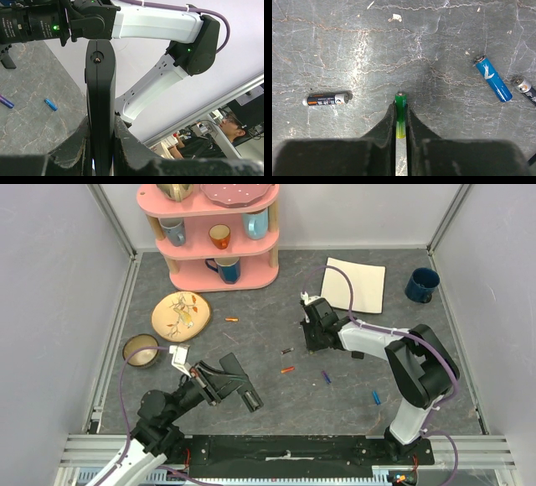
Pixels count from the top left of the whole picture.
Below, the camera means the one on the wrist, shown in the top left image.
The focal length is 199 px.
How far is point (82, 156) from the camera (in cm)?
7.9
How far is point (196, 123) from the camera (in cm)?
106.8
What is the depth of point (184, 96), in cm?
83.6
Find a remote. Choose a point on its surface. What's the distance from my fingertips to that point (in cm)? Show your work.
Where the fingertips would meet: at (103, 119), depth ≈ 14.9 cm
Remote: at (100, 78), depth ≈ 8.3 cm
Forward = object depth - fingertip depth = 8.3 - 14.9 = -6.6 cm
Right of the fingertips ≈ 0.0 cm
Down from the fingertips ≈ -2.6 cm
Total distance = √(forward² + right² + down²) = √((-6.6)² + 0.0² + (-2.6)²) = 7.1 cm
